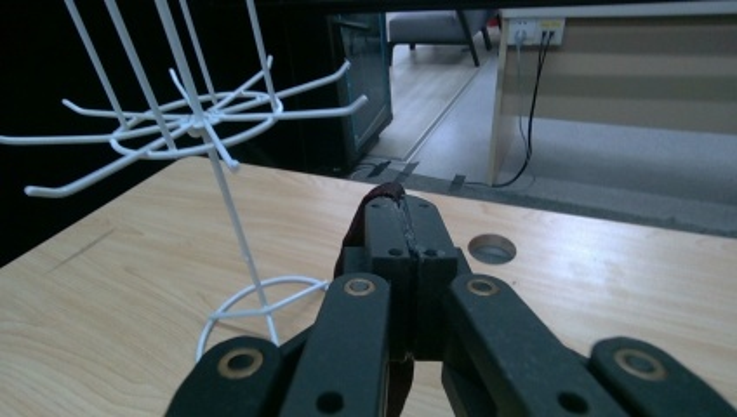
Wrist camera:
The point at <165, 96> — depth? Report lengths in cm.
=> Close to 100.2 centimetres.
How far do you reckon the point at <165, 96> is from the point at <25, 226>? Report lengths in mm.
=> My estimate is 440 millimetres.
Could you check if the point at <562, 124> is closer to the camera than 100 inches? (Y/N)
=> Y
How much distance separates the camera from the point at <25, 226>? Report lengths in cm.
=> Looks like 77.3 centimetres.
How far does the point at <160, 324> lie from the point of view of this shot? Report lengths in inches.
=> About 14.2 inches from the camera.
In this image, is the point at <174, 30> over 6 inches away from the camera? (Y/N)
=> Y
